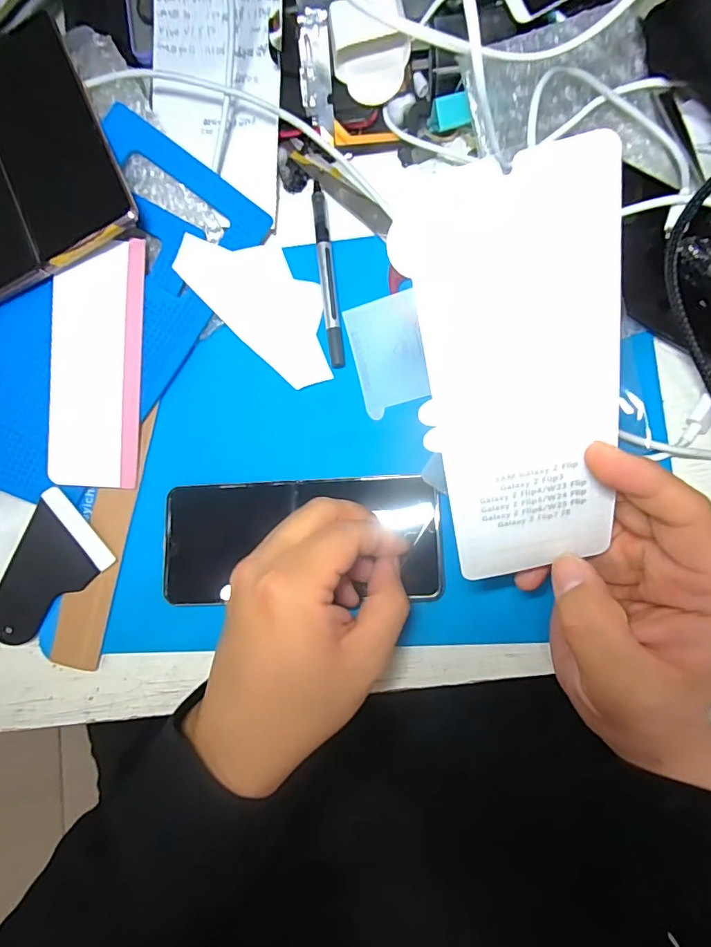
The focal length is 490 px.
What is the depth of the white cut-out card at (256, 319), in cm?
30.8
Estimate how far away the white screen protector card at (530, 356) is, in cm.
17.7
